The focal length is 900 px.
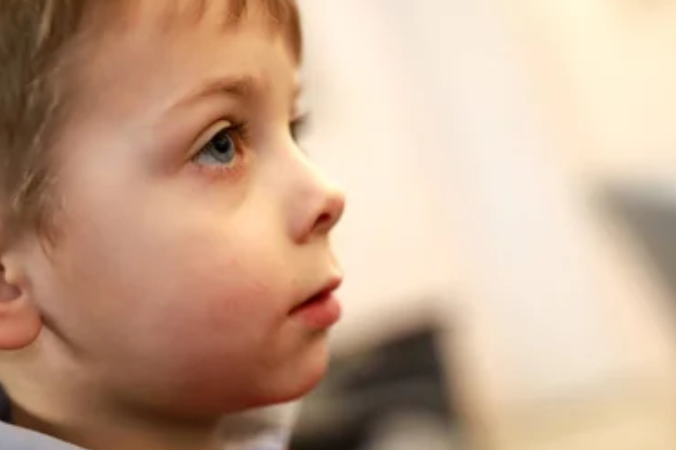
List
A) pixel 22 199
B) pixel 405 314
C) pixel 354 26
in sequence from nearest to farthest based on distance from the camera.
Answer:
pixel 22 199
pixel 405 314
pixel 354 26

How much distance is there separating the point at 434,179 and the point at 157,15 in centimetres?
293

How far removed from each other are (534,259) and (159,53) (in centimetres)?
301

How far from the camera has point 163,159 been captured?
17.1 inches

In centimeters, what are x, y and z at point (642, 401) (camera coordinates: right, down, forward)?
(109, 63, 314)

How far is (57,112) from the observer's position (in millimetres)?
424

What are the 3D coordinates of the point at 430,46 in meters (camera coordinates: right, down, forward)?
(0.34, -0.65, 3.25)

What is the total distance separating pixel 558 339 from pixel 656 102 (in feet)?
3.07

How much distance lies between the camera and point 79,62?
42 centimetres

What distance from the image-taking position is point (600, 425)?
299 cm

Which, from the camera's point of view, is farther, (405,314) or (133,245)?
(405,314)

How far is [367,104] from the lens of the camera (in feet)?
10.9

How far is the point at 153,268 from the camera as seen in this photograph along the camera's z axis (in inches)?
17.1

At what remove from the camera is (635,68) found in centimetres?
314

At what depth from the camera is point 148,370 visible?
0.46 m

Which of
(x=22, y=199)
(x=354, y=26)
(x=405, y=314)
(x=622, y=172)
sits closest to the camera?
(x=22, y=199)

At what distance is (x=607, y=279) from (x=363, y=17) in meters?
1.33

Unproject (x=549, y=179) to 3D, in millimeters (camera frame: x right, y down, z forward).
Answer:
(785, -169, 3297)

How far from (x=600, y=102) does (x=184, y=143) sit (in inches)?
117

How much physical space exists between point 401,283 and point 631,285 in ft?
2.79

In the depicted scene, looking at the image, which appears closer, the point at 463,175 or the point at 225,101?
the point at 225,101

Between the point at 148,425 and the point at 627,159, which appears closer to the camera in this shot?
the point at 148,425

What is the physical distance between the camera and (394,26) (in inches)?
130
